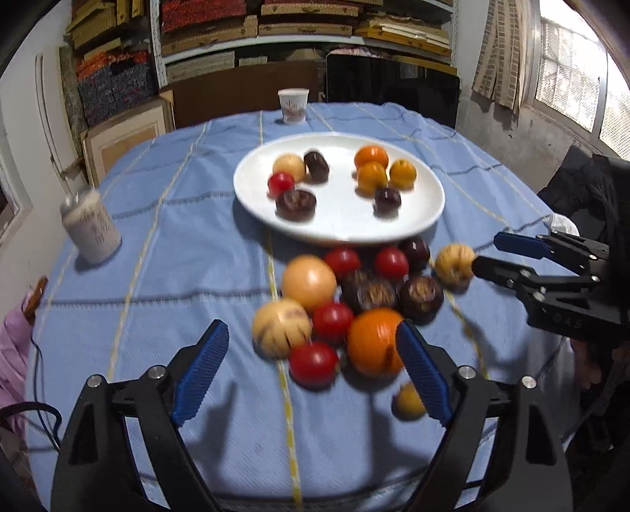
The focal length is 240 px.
### Find the true width of the small brownish-yellow fruit located at (280, 326). [metres] Just the number.
0.040

### Between the paper cup located at (294, 100) and the small brownish-yellow fruit located at (280, 326), what's closest to the camera?
small brownish-yellow fruit

